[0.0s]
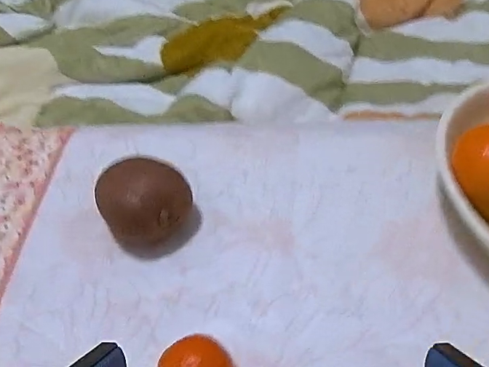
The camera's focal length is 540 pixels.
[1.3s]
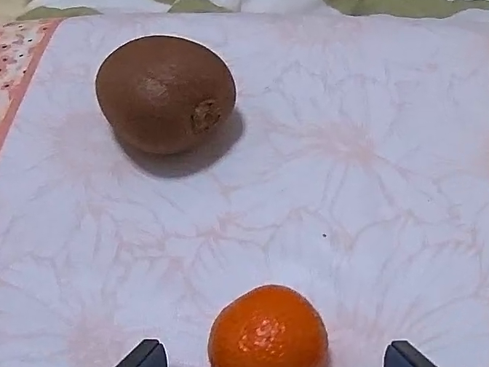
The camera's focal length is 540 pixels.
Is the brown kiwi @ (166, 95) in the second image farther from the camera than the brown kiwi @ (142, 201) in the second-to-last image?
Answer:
no
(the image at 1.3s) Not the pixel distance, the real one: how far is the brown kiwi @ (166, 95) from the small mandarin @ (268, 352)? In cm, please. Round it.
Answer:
11
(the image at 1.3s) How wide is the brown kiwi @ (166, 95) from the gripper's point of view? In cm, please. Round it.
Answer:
5
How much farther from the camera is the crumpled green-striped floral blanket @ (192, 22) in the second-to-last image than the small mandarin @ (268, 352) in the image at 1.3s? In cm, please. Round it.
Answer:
68
